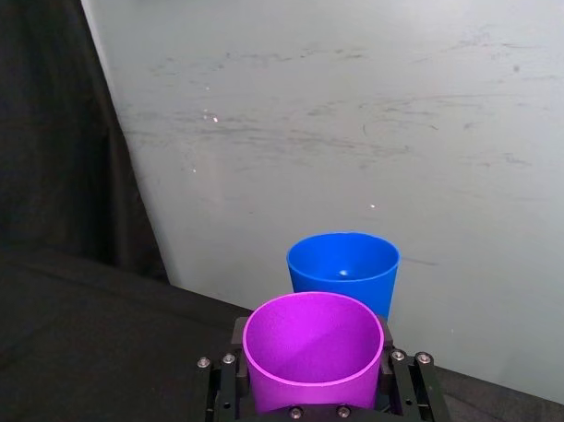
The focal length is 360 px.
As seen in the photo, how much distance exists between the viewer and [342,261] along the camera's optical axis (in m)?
0.24

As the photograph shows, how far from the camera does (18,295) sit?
20.78 inches

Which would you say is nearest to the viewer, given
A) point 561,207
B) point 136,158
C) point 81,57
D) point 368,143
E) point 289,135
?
point 561,207

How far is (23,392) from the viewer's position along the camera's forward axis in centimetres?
36.2

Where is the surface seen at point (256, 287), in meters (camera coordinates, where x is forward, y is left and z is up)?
(0.858, 0.061, -0.180)

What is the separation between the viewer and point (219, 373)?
138mm

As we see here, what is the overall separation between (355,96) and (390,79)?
0.06m

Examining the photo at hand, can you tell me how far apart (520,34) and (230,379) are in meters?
0.50

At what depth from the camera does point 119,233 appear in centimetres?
89.1

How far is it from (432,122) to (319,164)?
0.651 feet

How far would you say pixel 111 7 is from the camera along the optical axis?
75.2cm

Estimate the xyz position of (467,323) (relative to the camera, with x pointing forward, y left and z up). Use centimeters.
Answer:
(60.8, -31.4, -19.1)

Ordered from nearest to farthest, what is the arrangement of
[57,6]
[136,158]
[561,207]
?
[561,207]
[57,6]
[136,158]

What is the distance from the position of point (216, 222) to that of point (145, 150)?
25.1 cm

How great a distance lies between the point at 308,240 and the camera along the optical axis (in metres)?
0.23

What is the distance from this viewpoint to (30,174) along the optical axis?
71.0 centimetres

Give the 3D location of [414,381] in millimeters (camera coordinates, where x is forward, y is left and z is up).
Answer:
(136, -50, -65)

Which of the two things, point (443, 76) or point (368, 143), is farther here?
point (368, 143)

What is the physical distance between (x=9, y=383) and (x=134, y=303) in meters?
0.15

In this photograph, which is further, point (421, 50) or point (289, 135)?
point (289, 135)

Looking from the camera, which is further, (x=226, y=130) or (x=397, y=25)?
(x=226, y=130)

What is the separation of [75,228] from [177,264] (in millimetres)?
284

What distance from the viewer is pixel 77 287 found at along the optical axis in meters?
0.53
